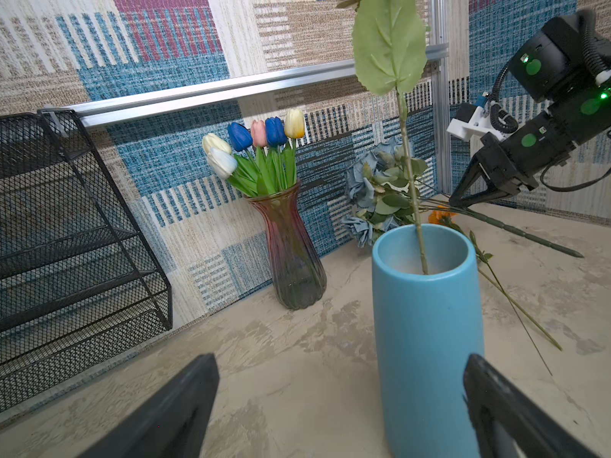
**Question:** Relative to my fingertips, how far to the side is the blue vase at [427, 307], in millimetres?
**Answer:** 55 mm to the right

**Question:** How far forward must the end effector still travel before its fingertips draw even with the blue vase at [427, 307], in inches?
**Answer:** 2.3 in

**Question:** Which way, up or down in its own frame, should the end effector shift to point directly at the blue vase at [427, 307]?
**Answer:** down

